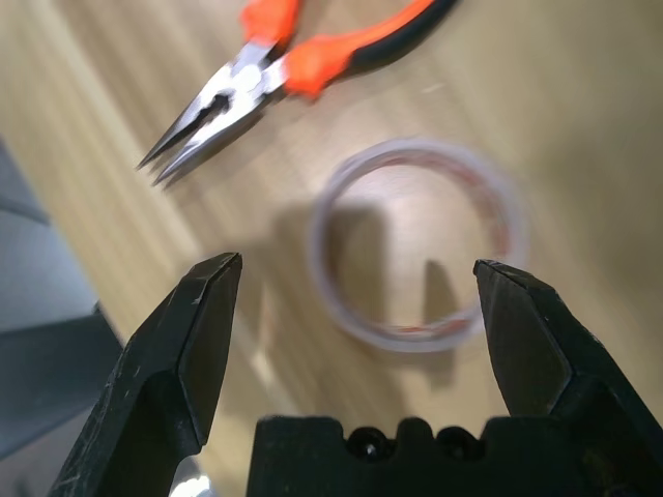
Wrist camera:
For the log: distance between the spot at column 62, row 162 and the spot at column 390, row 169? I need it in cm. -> 14.8 cm
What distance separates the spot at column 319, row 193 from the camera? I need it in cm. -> 18.5 cm
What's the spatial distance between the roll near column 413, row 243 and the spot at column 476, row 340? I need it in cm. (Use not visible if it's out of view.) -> 5.2 cm
